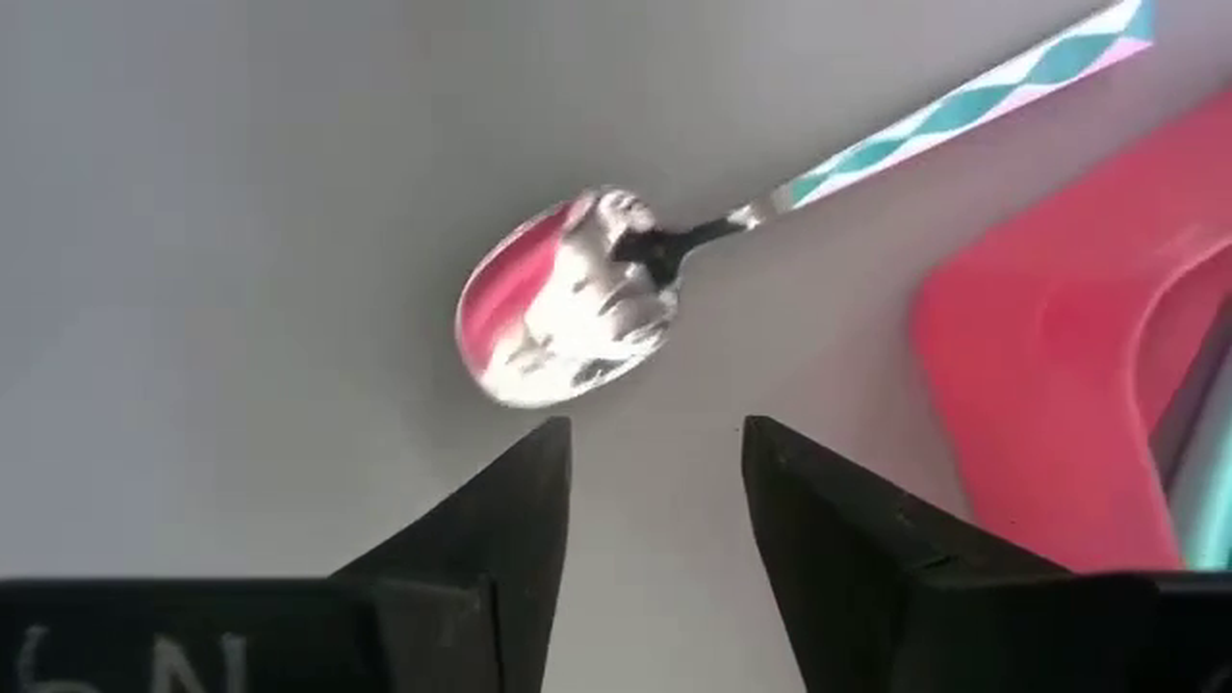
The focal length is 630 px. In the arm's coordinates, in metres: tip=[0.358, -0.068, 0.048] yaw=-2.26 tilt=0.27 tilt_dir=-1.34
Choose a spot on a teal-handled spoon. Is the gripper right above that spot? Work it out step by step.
Teal-handled spoon: pixel (576, 316)
Where the gripper would land: (620, 383)
Error right in the image: about -0.013 m
Error up in the image: about 0.019 m
Image right, in the arm's axes = (cos(yaw), sin(yaw)) = (cos(-2.26), sin(-2.26)) = (-0.636, -0.772)
Image up, in the arm's axes = (-sin(yaw), cos(yaw)) = (0.772, -0.636)
Move = error right * image right + error up * image up = -0.013 * (-0.636, -0.772) + 0.019 * (0.772, -0.636) = (0.023, -0.002) m
Goal = tip + move = (0.358, -0.068) + (0.023, -0.002) = (0.381, -0.070) m
Length of the move = sqrt(0.023^2 + (-0.002)^2) = 0.023 m
Lined up (within 0.02 m)? 0.023 >= 0.02, so no
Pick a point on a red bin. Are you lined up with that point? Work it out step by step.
Red bin: pixel (1059, 385)
Where the gripper would land: (620, 383)
Error right in the image: about 0.088 m
Error up in the image: about 0.005 m
Image right, in the arm's axes = (cos(yaw), sin(yaw)) = (cos(-2.26), sin(-2.26)) = (-0.636, -0.772)
Image up, in the arm's axes = (-sin(yaw), cos(yaw)) = (0.772, -0.636)
Move = error right * image right + error up * image up = 0.088 * (-0.636, -0.772) + 0.005 * (0.772, -0.636) = (-0.052, -0.071) m
Goal = tip + move = (0.358, -0.068) + (-0.052, -0.071) = (0.306, -0.139) m
Length of the move = sqrt((-0.052)^2 + (-0.071)^2) = 0.088 m
Lined up (within 0.02 m)? 0.088 >= 0.02, so no
